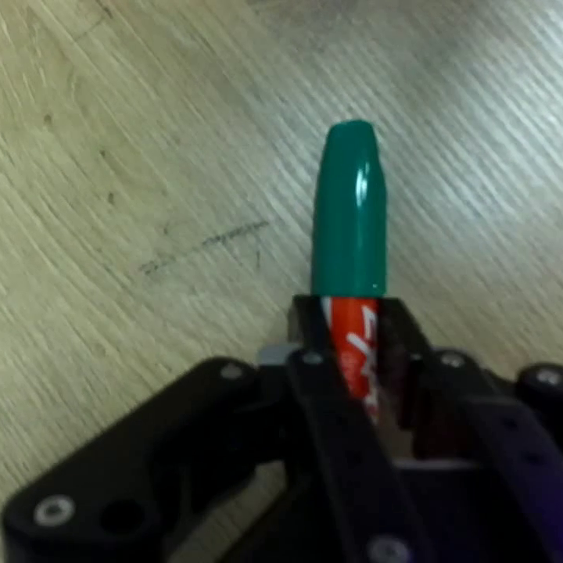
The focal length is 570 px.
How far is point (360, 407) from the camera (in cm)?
10.2
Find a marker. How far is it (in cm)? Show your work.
Position in the image: (349, 209)
Edges: (311, 269), (385, 270)
Span in the image = sqrt((385 - 311)^2 + (270 - 269)^2) = 74 px
Real span: about 2.1 cm
Depth = focal length * real span / span in the image = 570 * 2.1 / 74 = 16.2 cm
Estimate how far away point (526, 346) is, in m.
0.166
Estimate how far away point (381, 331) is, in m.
0.161
